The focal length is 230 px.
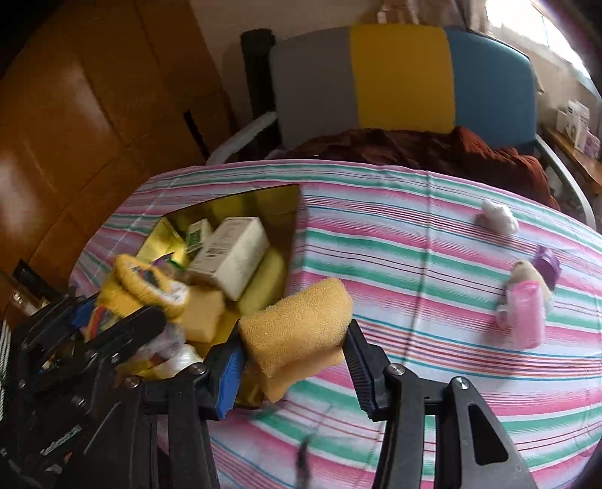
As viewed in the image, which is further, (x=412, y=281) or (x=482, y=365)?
(x=412, y=281)

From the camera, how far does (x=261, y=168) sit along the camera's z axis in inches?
18.98

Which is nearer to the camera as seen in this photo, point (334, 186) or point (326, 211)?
point (326, 211)

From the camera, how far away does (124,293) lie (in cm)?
10.4

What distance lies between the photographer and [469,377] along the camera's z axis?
153 mm

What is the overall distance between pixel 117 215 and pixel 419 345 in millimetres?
909

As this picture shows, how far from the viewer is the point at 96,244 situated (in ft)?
1.82

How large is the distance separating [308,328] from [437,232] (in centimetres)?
25.4

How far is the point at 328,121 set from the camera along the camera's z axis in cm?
81.6

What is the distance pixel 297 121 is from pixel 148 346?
102.4 centimetres

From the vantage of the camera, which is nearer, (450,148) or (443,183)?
(443,183)

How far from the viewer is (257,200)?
33.8 centimetres

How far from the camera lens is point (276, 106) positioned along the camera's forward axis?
86.7 centimetres

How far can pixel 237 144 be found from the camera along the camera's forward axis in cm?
75.5

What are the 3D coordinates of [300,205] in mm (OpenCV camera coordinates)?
(6, -71, 276)

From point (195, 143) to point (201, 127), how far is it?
0.11 m

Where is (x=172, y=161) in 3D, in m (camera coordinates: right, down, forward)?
(-0.633, -0.521, 0.982)

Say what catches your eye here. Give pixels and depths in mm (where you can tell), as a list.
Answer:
- striped cloth [395, 245]: 268 mm
- yellow sponge [297, 335]: 99 mm
- sock [139, 290]: 106 mm
- white wad [497, 218]
- pink bottle [523, 316]
